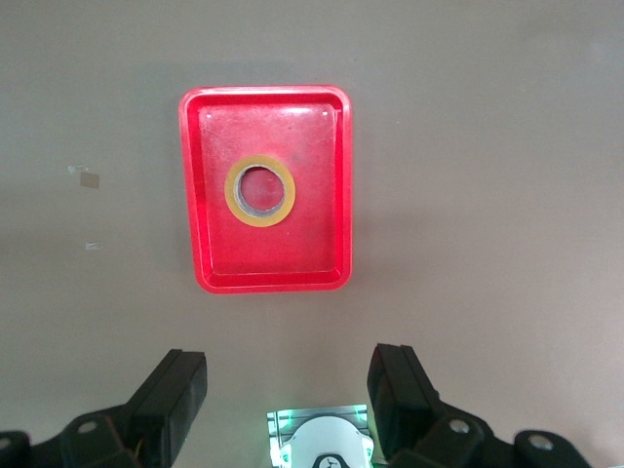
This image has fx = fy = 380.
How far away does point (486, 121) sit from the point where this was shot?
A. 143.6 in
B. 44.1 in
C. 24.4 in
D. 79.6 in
C. 24.4 in
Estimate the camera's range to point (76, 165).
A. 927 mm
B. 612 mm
B. 612 mm
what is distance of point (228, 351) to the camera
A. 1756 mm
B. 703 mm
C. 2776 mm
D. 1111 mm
B. 703 mm
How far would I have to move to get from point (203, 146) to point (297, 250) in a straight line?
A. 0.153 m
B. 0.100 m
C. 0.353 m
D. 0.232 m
D. 0.232 m
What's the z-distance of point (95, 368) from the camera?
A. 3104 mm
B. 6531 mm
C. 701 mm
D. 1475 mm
C. 701 mm
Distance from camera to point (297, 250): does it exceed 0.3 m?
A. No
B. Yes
B. Yes
